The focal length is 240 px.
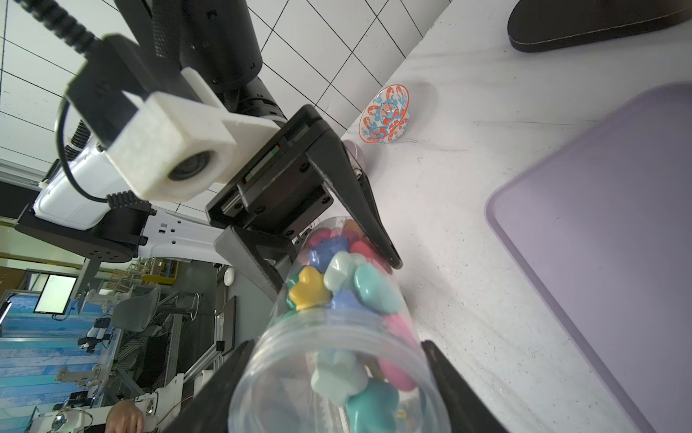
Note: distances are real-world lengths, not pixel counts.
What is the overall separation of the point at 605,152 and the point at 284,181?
14.26 inches

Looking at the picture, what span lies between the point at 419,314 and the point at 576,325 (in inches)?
6.98

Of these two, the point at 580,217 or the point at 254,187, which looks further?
the point at 580,217

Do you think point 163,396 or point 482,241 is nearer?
point 482,241

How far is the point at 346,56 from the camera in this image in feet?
1.902

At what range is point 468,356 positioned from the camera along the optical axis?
315 mm

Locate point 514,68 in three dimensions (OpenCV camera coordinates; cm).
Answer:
(28.3, -21.9, 38.3)

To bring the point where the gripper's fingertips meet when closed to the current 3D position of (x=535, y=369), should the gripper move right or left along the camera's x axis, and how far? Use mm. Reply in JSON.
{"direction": "right", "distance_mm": 220}

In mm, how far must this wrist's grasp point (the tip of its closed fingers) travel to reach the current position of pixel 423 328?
320

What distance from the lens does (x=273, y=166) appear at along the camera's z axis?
0.146 m

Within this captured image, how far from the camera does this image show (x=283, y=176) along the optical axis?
0.147 meters

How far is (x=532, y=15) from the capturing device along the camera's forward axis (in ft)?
1.199

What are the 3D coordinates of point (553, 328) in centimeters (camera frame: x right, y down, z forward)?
(24.0, 11.5, 26.6)

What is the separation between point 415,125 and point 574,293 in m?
0.359

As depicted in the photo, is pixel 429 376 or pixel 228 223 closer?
pixel 429 376

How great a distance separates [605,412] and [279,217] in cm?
34.4

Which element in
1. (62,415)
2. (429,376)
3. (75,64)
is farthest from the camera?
(62,415)

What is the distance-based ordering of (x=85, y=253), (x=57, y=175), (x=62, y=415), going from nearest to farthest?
(x=57, y=175) → (x=85, y=253) → (x=62, y=415)

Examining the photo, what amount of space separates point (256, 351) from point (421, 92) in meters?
0.558

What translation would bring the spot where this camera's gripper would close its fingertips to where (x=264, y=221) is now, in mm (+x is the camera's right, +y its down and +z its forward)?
(-52, -47, 78)

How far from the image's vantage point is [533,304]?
0.283m

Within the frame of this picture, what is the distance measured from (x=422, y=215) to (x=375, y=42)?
16.57 inches

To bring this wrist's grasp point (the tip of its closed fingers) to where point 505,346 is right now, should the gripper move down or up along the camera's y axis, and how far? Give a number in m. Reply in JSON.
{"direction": "down", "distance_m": 0.095}

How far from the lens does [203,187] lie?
0.109 m

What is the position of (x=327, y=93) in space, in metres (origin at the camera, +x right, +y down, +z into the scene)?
(-0.022, -0.295, 0.625)

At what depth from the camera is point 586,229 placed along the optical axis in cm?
26.7

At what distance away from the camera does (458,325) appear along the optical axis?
33.3 centimetres
